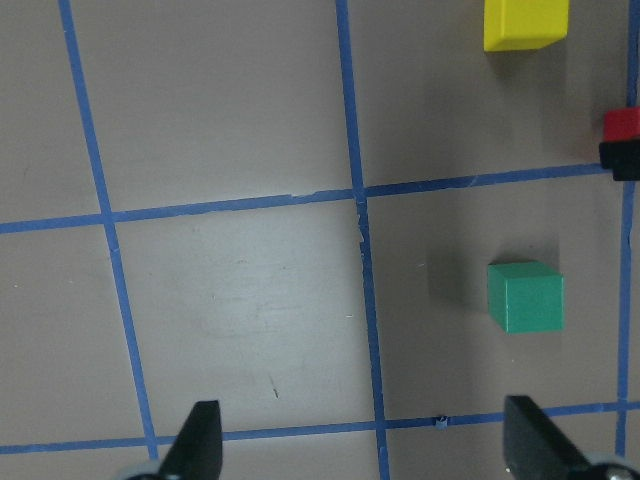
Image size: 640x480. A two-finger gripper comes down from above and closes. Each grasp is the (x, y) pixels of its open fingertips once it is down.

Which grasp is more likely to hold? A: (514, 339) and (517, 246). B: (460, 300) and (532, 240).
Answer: A

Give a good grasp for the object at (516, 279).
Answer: [[489, 327], [557, 263]]

